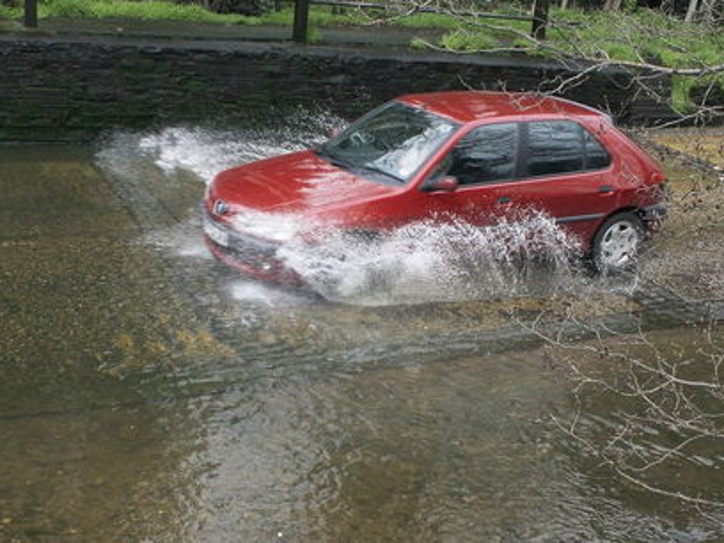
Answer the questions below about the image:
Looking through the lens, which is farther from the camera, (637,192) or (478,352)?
(637,192)

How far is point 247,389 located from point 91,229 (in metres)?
3.20

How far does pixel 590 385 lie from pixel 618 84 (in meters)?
8.86

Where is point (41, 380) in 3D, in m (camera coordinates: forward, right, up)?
(6.41, -1.94, -0.66)

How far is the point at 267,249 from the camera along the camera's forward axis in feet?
25.7

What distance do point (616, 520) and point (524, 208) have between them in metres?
3.52

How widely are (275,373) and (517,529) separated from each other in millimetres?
2030

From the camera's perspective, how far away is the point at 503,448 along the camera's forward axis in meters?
6.31

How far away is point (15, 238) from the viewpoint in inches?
345

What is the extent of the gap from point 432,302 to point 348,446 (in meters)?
2.36

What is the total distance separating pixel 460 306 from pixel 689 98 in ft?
30.8

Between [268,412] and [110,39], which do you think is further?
[110,39]

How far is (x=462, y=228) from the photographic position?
849 cm

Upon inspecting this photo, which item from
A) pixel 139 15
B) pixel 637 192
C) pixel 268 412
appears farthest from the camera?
pixel 139 15

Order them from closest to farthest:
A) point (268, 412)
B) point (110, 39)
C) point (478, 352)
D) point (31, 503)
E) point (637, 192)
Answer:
point (31, 503), point (268, 412), point (478, 352), point (637, 192), point (110, 39)

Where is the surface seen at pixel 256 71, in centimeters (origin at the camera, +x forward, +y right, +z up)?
(1300, -129, 243)

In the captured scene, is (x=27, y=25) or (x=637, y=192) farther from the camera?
(x=27, y=25)

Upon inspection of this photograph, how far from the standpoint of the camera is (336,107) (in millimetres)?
13631

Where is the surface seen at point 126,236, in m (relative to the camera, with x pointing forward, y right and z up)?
(9.07, -2.01, 0.30)

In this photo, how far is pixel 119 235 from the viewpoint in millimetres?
9101

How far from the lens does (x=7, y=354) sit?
6.69m

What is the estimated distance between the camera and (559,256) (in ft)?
29.8

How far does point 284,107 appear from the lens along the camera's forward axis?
524 inches
